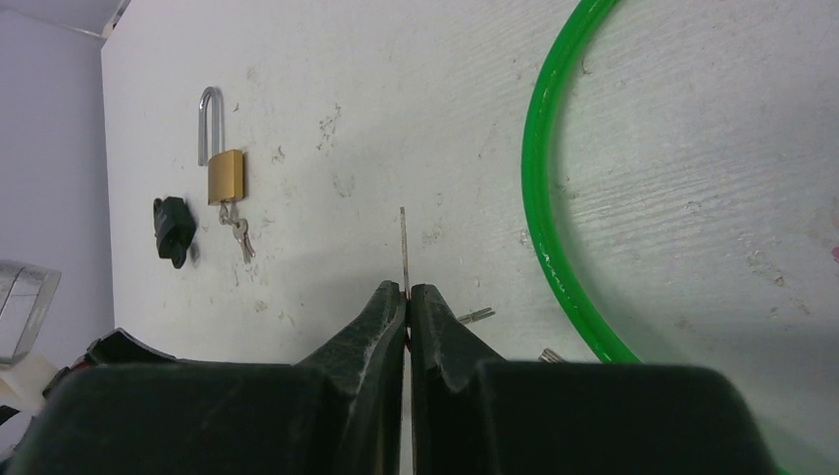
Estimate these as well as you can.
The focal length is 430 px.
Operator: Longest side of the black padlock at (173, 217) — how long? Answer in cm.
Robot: Somewhere around 8.2 centimetres.
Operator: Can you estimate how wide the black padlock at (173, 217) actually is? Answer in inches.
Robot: 1.7 inches, roughly.
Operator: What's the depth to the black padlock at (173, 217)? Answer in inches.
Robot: Estimated at 18.2 inches.
